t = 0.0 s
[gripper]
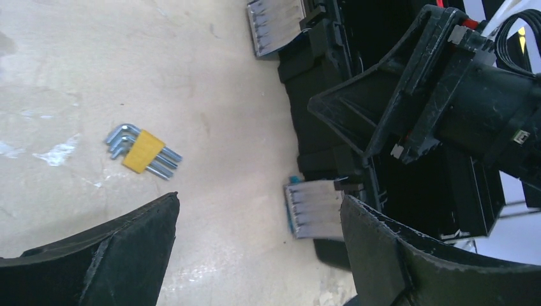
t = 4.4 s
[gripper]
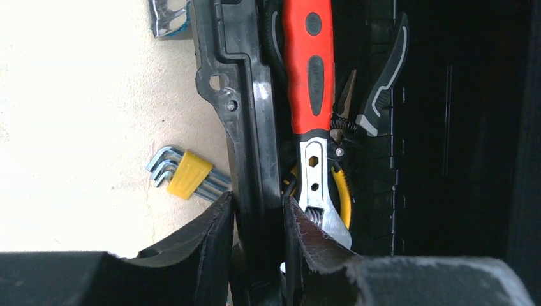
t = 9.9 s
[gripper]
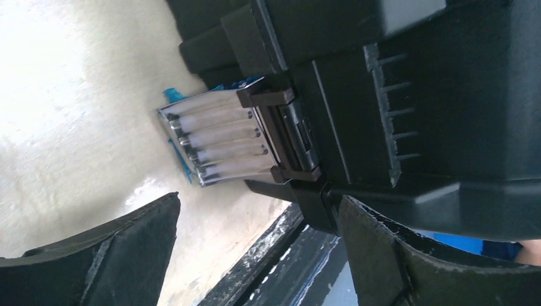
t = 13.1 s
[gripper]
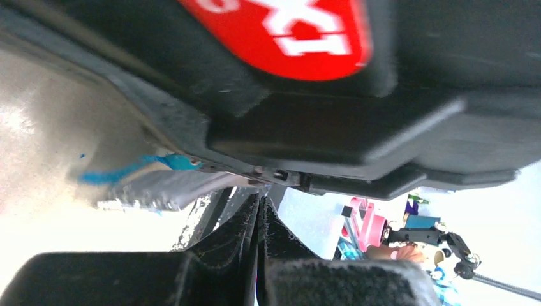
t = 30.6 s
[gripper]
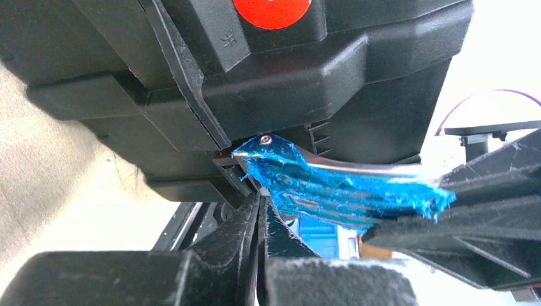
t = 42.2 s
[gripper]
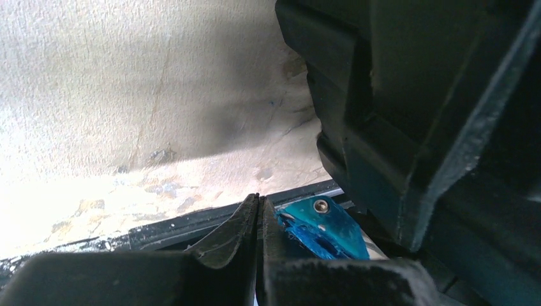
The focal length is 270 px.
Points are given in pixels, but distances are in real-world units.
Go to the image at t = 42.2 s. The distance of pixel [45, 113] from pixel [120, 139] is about 3 centimetres.
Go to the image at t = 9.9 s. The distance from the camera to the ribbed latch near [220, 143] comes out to 17 centimetres.
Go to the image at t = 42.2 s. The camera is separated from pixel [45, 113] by 11 centimetres.
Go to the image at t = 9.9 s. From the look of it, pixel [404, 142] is 13 centimetres from the camera.
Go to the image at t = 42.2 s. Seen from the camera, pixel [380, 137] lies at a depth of 8 centimetres.
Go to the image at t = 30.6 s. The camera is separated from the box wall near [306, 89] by 10 centimetres.
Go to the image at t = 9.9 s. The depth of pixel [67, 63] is 15 centimetres.
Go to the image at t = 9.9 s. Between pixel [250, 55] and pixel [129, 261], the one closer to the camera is pixel [129, 261].
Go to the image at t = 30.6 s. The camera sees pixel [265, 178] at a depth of 13 centimetres.
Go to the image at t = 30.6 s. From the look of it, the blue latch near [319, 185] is 12 centimetres from the camera.
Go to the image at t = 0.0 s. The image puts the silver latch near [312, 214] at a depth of 32 centimetres.
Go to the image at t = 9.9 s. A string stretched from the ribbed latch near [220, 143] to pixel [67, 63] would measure 9 centimetres.
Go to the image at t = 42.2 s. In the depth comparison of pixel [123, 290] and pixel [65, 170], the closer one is pixel [123, 290].
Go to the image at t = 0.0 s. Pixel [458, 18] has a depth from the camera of 15 centimetres.
